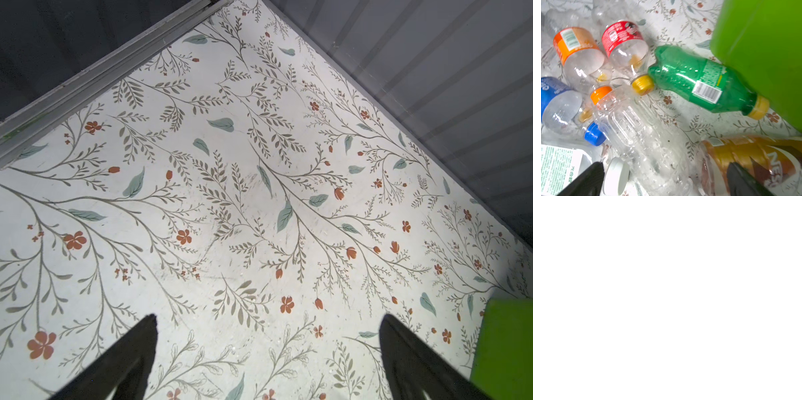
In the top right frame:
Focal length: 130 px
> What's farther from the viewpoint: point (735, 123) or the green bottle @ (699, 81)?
Point (735, 123)
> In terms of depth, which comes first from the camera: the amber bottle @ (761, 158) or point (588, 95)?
The amber bottle @ (761, 158)
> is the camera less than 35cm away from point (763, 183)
Yes
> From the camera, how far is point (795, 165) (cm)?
15.9cm
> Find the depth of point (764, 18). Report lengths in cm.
12.3cm
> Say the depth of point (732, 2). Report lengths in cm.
13.9cm
